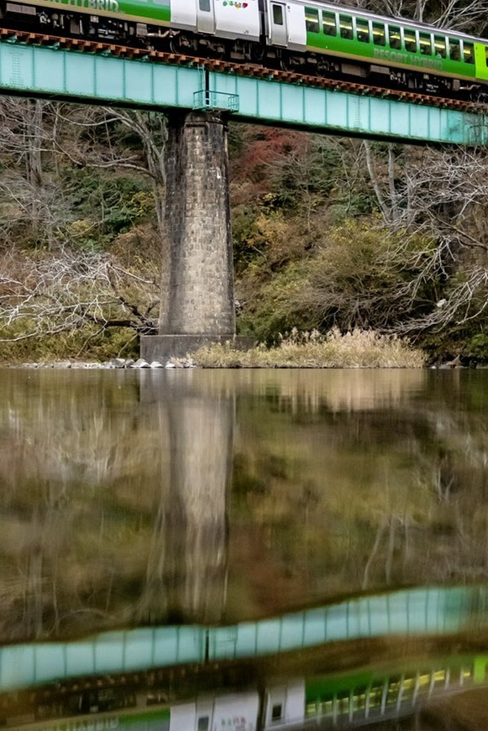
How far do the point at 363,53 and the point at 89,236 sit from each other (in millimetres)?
12140

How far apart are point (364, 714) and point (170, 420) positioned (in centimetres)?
865

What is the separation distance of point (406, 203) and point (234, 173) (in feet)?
41.1

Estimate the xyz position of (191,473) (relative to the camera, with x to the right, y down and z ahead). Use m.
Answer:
(-0.31, 0.62, 6.92)

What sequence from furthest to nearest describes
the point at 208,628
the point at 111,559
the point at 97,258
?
the point at 97,258
the point at 111,559
the point at 208,628

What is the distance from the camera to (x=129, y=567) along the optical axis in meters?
4.15

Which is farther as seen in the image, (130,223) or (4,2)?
(130,223)

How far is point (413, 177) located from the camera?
31.2 metres

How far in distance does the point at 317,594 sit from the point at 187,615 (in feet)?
1.54

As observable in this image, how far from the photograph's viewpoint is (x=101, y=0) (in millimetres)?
29483

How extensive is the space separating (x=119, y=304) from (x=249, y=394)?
52.3 feet

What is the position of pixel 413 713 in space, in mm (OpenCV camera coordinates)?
(346, 715, 2507)

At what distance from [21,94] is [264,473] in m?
23.3

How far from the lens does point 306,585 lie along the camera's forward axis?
3854mm

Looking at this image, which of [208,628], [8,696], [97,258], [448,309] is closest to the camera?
[8,696]

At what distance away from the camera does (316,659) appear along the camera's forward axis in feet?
9.70

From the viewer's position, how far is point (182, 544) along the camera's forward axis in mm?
4582

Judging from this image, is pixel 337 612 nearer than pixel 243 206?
Yes

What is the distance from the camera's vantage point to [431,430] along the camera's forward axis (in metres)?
9.79

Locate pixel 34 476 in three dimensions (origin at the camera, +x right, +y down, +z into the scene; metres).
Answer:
(-1.18, 0.63, 6.76)

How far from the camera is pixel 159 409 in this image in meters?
12.7

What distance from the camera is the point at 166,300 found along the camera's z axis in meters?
30.6

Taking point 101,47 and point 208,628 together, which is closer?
point 208,628
